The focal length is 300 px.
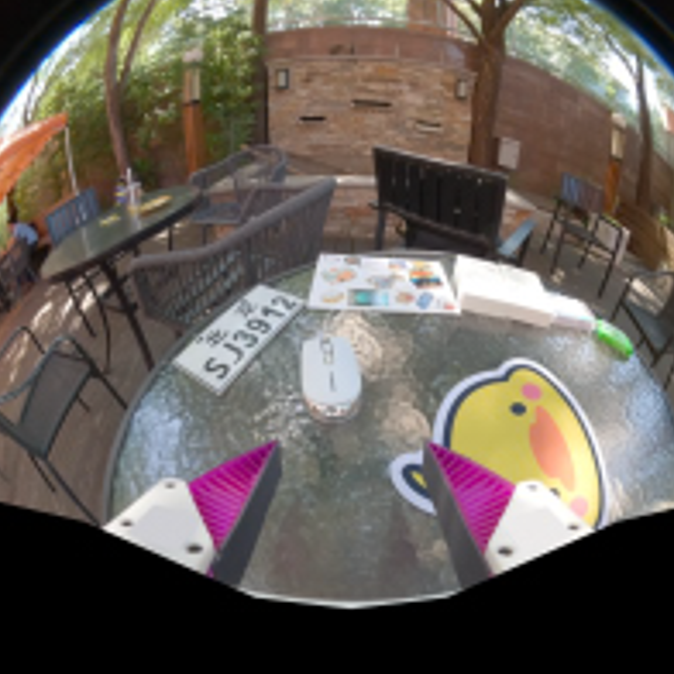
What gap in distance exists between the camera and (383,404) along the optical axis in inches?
11.16

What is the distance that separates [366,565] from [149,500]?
0.167 metres

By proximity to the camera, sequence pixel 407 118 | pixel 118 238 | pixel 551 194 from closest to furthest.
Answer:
pixel 118 238, pixel 407 118, pixel 551 194

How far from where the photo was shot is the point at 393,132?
310.8 centimetres

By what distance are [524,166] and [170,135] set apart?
5.122 m

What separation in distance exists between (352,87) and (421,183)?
317.0 centimetres

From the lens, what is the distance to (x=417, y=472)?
0.750 ft

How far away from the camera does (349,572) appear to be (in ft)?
0.550

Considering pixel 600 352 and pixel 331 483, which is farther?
pixel 600 352

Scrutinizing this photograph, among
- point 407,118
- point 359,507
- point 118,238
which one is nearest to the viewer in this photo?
point 359,507

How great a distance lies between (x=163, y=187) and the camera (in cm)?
351.3

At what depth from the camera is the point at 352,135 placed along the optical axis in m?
3.176

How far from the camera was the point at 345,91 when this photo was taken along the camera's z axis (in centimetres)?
275.2

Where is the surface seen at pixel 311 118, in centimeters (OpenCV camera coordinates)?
(-35.9, -272.3, 301.6)

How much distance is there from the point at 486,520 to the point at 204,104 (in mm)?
3708

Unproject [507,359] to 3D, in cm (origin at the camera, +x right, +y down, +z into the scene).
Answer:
(20.6, 2.7, 32.3)

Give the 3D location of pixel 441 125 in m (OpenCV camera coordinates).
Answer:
(1.306, -2.718, 2.965)

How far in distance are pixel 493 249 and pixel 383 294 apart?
25.06 inches

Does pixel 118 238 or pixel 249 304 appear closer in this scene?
pixel 249 304

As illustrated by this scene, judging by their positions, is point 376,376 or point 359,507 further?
point 376,376

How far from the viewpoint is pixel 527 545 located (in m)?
0.058

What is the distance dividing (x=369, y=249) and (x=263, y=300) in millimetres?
1839

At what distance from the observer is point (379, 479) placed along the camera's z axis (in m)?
0.226
